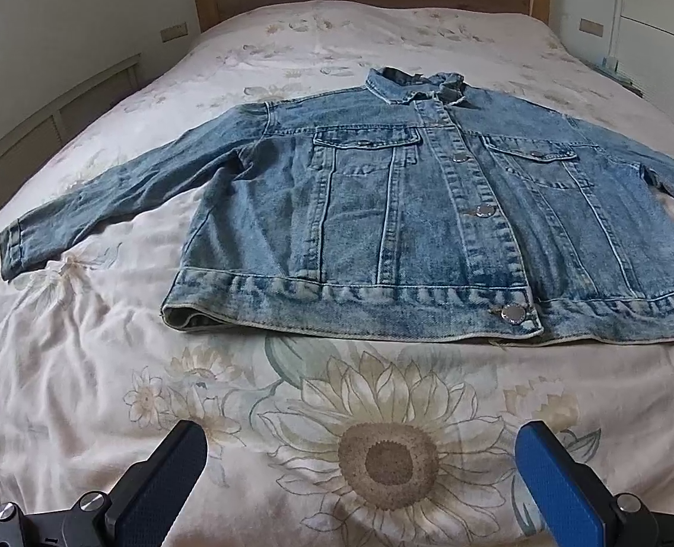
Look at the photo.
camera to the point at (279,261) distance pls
Approx. 10.5in

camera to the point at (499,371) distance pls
Approx. 7.4in

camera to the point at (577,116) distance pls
Approx. 22.2in

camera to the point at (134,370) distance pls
Approx. 8.6in

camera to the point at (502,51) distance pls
Approx. 38.7in

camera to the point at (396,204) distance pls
Approx. 11.9in

